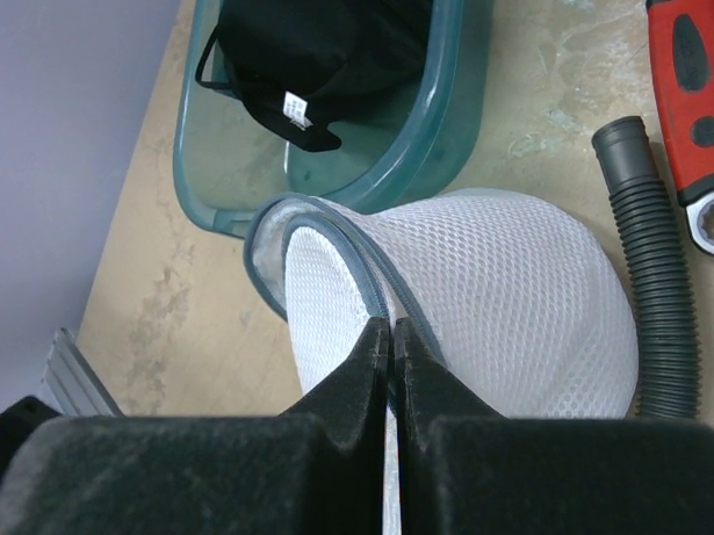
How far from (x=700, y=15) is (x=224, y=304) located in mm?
402

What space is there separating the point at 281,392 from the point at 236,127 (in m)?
0.214

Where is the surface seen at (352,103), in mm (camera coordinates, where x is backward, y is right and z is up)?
(-315, -2, 101)

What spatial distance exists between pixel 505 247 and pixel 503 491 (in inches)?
6.21

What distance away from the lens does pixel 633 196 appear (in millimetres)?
218

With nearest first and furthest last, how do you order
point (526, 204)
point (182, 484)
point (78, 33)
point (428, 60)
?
point (182, 484), point (526, 204), point (428, 60), point (78, 33)

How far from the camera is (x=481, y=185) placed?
0.988 ft

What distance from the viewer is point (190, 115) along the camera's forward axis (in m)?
0.395

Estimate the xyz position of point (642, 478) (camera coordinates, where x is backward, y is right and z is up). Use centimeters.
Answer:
(-3.0, 1.8, -1.3)

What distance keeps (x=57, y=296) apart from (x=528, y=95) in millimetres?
670

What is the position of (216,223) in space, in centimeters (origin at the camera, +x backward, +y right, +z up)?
(-33.9, -9.1, 2.9)

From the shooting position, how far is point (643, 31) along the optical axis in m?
0.248

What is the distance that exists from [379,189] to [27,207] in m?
0.584

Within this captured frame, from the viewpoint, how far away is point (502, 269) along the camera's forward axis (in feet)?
0.571

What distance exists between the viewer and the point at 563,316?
0.181m

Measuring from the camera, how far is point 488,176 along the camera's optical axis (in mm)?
299

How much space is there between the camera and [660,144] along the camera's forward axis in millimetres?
234

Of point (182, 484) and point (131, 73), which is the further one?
point (131, 73)

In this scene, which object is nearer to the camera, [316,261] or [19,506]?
[19,506]

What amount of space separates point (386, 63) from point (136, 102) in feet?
1.690

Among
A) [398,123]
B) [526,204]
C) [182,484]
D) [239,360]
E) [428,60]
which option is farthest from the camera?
[239,360]

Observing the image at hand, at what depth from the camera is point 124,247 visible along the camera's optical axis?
64.0cm

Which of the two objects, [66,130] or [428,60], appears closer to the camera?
[428,60]
